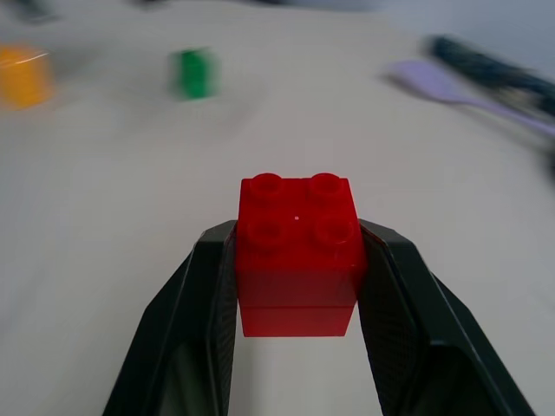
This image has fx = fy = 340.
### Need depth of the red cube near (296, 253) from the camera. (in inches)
around 3.2 inches

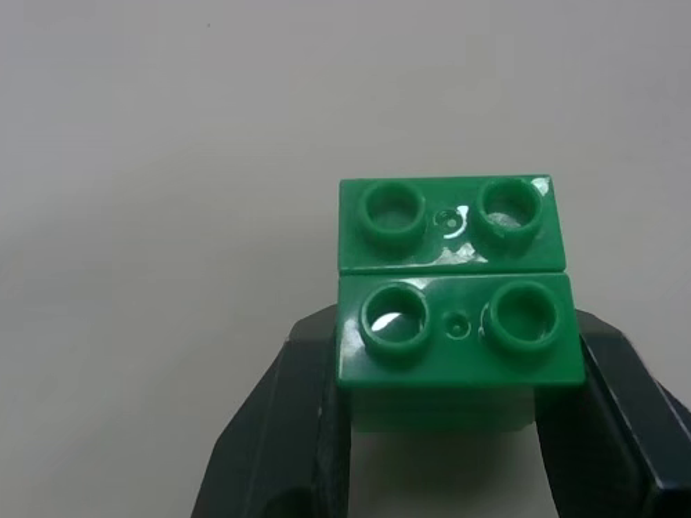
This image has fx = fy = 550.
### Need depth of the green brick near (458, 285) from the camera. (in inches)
around 3.0 inches

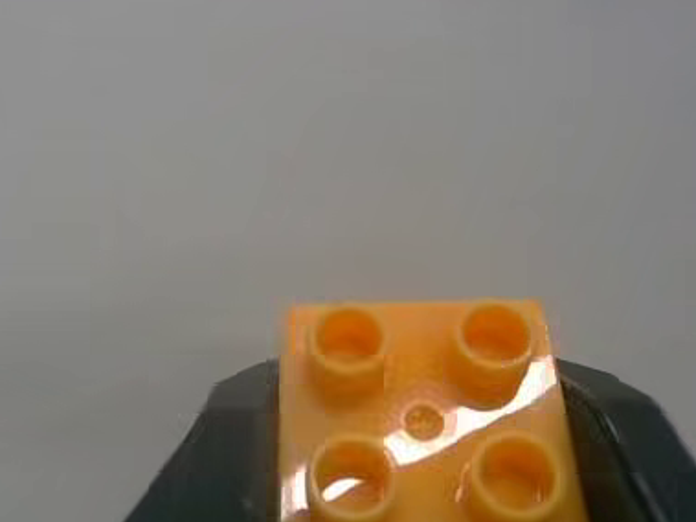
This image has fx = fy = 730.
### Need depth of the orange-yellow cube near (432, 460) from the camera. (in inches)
around 3.0 inches

